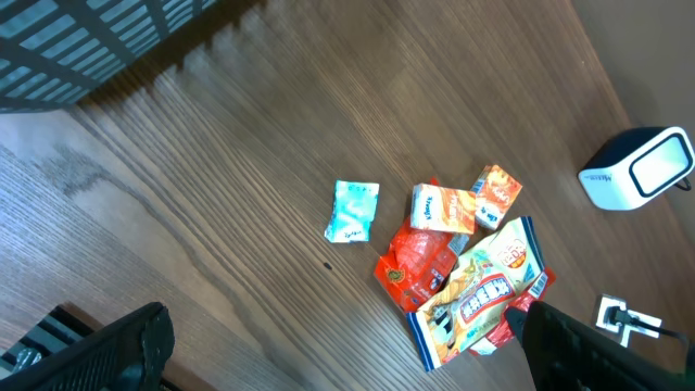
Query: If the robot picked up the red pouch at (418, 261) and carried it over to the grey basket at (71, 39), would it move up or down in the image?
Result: Up
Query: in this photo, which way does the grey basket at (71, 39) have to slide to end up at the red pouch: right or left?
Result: Right
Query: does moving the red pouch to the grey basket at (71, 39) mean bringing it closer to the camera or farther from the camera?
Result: Closer
